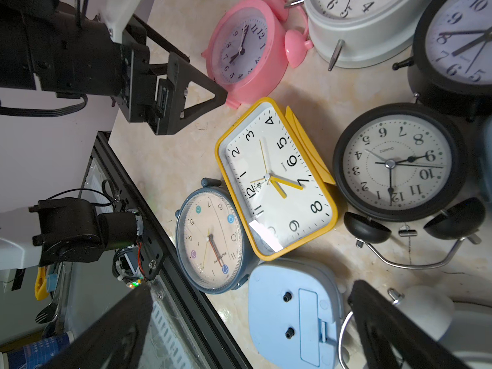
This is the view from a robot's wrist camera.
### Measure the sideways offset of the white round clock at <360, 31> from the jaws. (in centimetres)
Approximately 9.1 cm to the right.

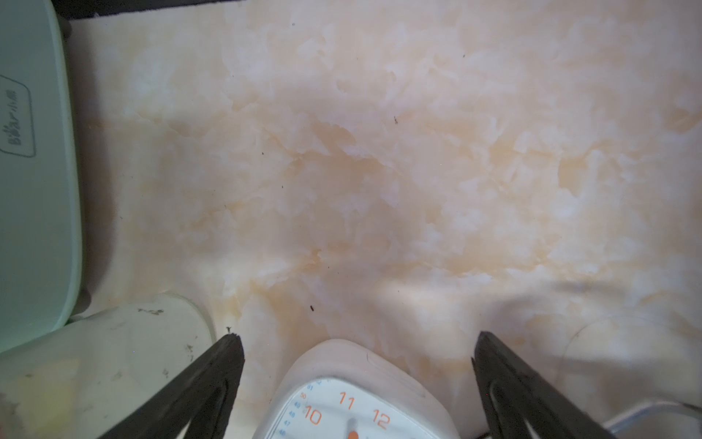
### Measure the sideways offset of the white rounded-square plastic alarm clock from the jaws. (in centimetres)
Approximately 0.4 cm to the left.

